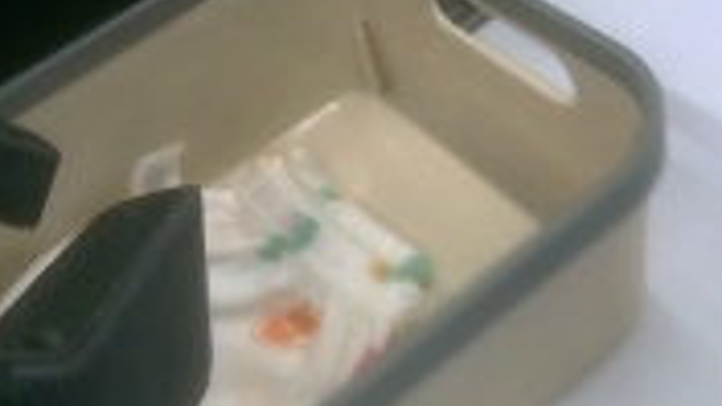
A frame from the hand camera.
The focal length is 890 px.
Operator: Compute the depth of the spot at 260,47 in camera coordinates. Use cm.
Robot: 36.9
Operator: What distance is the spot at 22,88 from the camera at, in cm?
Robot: 32.3
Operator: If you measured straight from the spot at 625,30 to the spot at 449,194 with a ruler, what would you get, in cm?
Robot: 11.3
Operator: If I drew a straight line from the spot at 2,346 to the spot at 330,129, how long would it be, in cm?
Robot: 32.7
